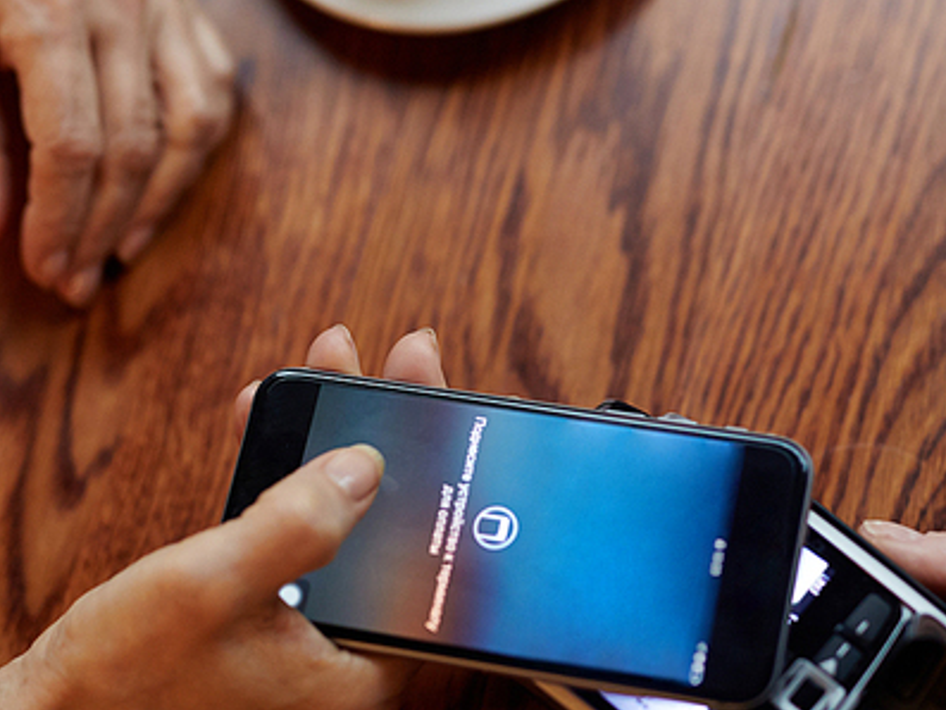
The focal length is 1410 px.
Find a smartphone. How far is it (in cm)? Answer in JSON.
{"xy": [546, 537], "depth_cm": 34.8}
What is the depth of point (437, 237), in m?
0.421
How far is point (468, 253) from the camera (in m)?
0.418
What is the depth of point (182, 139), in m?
0.429
